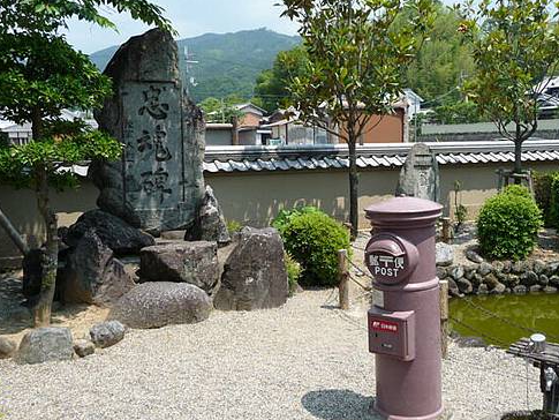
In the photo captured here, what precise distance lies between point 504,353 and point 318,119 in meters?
6.98

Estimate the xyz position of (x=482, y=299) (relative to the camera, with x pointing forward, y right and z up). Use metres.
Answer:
(10.64, 3.46, -1.52)

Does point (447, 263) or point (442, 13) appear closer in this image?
point (447, 263)

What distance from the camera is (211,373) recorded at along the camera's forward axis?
612 centimetres

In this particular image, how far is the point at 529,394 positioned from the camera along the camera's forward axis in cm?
569

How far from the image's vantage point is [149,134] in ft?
30.6

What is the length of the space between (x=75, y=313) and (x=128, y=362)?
1.72 m

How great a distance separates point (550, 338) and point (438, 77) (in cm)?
4616

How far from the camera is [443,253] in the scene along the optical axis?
1106cm

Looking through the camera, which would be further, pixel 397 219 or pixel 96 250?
pixel 96 250

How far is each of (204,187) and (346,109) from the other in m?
4.03

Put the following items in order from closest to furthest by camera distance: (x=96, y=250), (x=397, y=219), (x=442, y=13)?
(x=397, y=219), (x=96, y=250), (x=442, y=13)

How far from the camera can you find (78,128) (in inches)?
285

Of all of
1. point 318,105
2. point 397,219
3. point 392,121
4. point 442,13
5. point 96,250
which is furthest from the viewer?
point 442,13

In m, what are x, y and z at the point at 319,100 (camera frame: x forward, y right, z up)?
(12.23, 0.79, 2.13)

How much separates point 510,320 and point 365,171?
5.28m

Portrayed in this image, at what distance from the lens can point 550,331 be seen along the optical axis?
29.1ft

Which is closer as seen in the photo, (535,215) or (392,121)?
(535,215)

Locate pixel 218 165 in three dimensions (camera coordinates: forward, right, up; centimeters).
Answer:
(1233, -119, 87)

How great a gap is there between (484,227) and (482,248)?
0.43m

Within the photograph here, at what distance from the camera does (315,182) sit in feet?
44.1

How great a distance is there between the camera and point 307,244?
32.1 feet

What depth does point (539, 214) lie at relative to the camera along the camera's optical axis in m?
11.5
